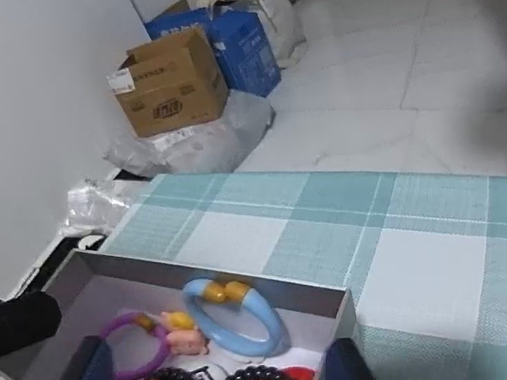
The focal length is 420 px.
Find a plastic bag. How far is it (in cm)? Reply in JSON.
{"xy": [215, 146], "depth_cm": 106.8}
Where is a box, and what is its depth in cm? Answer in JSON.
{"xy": [169, 84], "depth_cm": 105.3}
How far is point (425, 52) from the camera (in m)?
1.230
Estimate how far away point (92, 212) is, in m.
1.068
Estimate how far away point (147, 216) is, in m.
0.373
